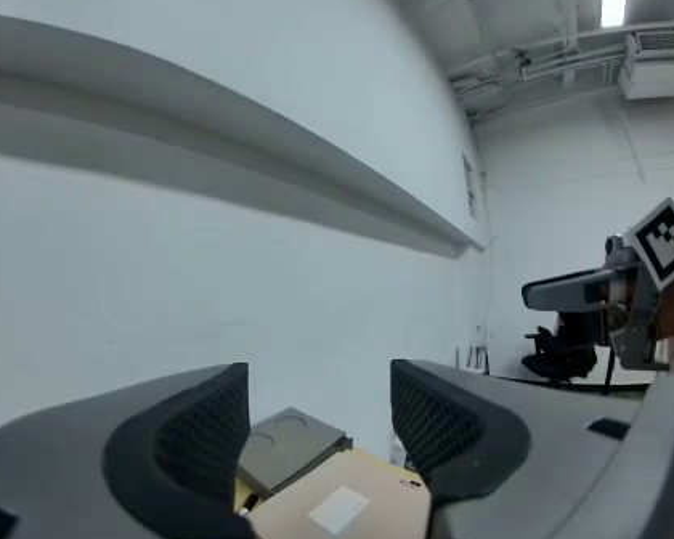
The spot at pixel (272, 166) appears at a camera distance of 58.0 centimeters.
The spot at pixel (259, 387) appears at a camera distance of 56.3 centimeters.
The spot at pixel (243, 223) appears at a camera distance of 52.9 centimeters.
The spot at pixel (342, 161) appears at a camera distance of 60.6 centimeters.
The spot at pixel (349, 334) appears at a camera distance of 83.1 centimeters.
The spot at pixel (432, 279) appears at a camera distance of 145.3 centimeters.
